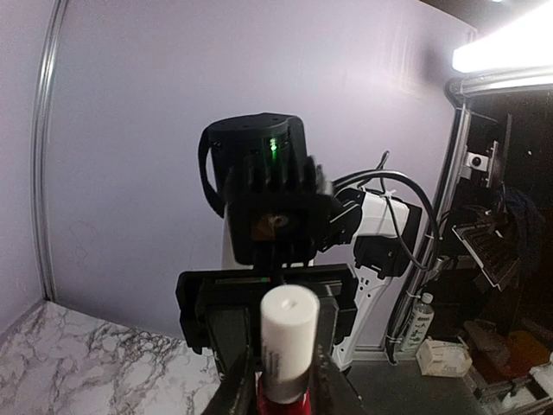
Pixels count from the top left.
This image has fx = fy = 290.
Give me the direct distance from the point at <356, 92> to the point at <419, 89>. Answer in centimetres. Round it. Number only.

16

Give me the direct distance from the point at <421, 310> to the point at <180, 194>. Answer in centimetres. Round it. Number only.

69

Give me the direct distance from the point at <162, 70> to the point at <129, 19>. Answer in centimetres. Round it. Number only.

17

Is the gap between the camera and the point at <129, 19> smaller than 110 cm?

yes

I want the depth gap: how far behind the point at <180, 194> is the point at <421, 310>? Answer in centimetres. Round it. Number only.

10

